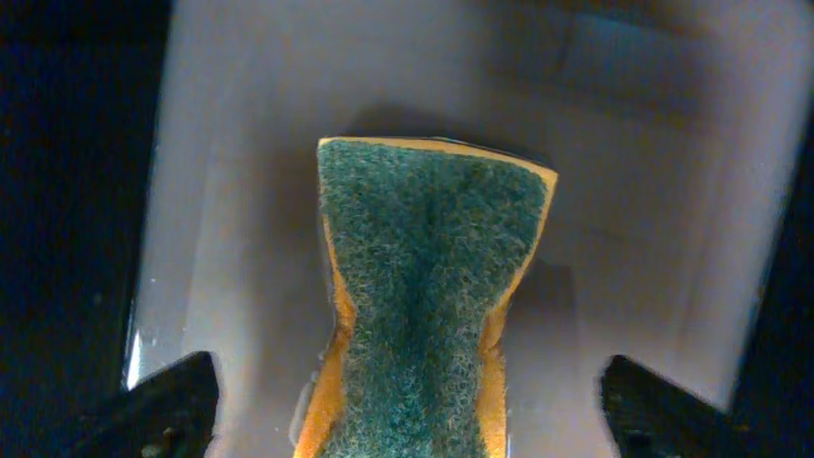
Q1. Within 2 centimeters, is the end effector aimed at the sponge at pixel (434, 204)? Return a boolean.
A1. False

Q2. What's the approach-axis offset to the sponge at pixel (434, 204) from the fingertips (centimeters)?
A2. 0.9 centimeters

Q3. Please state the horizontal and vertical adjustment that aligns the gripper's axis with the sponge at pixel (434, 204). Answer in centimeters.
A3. 0.6 centimeters to the right, 3.9 centimeters up

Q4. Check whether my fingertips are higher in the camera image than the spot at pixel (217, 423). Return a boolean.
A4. True

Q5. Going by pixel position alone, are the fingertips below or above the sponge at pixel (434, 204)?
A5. Below

